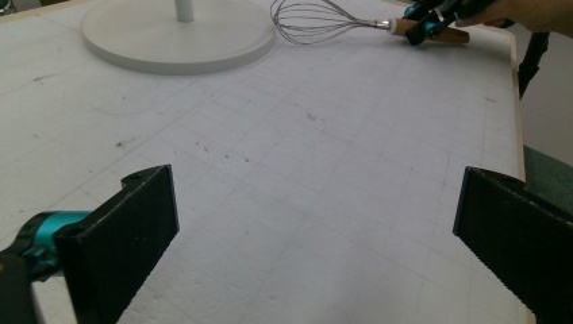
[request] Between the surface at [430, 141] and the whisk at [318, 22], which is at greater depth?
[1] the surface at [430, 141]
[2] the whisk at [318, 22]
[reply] [2]
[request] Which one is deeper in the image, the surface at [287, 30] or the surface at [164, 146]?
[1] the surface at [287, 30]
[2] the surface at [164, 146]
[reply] [1]
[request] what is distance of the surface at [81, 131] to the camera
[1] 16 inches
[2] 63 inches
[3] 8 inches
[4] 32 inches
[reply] [3]
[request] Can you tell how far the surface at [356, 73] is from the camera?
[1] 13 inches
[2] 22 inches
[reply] [1]
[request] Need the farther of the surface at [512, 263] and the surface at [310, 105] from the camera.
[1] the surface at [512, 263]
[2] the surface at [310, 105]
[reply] [2]
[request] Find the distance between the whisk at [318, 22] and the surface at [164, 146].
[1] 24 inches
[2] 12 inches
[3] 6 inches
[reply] [2]
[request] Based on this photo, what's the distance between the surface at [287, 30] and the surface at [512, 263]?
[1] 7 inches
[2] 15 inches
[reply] [2]
